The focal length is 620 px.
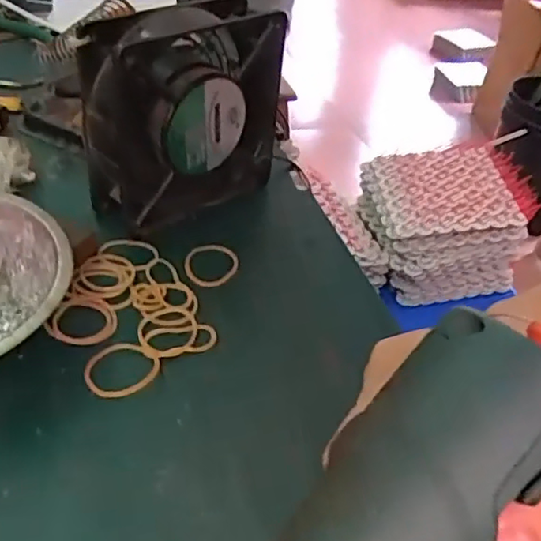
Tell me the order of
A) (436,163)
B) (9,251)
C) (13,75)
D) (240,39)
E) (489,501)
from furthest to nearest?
(436,163) → (13,75) → (240,39) → (9,251) → (489,501)

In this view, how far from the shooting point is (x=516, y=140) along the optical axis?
167.4 cm

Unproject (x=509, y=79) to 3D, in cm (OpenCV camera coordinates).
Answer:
(90.8, -72.6, 233.9)

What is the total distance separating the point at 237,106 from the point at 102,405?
0.642 ft

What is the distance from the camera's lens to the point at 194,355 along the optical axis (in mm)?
308

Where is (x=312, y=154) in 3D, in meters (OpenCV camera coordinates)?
(0.195, -0.543, 2.878)

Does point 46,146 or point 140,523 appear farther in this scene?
point 46,146

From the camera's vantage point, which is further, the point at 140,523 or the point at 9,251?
the point at 9,251

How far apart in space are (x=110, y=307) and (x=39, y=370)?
5.0 cm

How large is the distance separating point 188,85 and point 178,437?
189mm

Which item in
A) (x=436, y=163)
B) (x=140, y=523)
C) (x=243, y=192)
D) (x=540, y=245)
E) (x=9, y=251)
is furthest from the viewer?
(x=540, y=245)

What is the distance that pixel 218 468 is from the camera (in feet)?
0.860

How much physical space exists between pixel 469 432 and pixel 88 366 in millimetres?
207

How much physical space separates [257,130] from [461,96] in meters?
2.396

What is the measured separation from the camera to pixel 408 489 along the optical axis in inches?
5.26

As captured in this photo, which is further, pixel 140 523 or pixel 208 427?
pixel 208 427

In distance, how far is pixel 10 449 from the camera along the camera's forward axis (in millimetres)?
259

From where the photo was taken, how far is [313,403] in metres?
0.295

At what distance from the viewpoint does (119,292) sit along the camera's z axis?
33.3 centimetres

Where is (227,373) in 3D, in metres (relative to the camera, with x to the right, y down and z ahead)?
(-0.021, 0.050, 0.302)

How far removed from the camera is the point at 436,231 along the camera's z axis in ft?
3.337

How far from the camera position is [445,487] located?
0.133m

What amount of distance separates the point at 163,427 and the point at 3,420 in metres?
0.070
